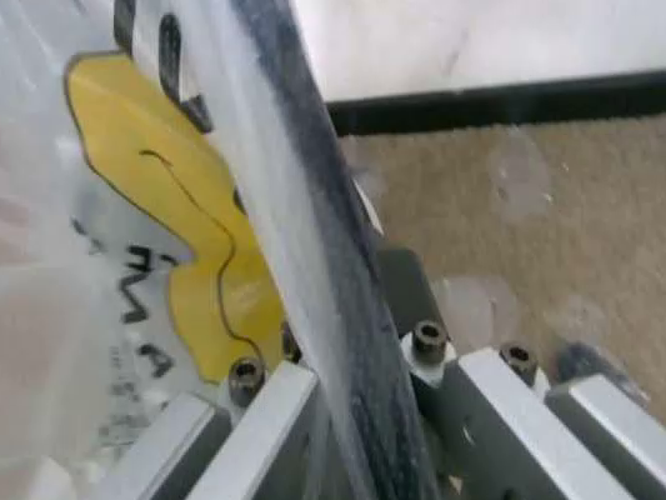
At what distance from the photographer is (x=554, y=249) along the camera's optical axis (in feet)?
1.539

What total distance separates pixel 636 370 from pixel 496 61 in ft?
0.924

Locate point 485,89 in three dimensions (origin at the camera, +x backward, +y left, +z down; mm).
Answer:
(-510, -188, -149)

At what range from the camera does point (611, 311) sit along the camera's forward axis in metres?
0.434

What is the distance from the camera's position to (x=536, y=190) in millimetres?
497

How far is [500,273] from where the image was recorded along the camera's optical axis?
1.562 ft

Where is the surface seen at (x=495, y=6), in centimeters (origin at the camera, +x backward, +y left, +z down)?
(-43.3, -17.1, -19.3)

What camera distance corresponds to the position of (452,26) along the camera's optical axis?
1.502 ft

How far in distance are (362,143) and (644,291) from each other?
13.76 inches

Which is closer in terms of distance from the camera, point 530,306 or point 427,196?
point 530,306

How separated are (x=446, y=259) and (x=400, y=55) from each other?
0.194m

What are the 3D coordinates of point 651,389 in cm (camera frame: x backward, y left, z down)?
(-40.3, -30.1, 9.9)

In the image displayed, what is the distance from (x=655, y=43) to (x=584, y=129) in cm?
9.3

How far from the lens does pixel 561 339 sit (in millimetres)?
436

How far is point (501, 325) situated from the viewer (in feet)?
1.495

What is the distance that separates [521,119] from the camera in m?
0.523

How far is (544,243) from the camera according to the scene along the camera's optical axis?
47.5cm

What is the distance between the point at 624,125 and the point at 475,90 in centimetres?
17.1

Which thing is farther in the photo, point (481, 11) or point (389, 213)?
point (389, 213)

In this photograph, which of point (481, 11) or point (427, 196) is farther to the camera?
point (427, 196)

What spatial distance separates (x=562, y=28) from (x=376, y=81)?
0.686 feet
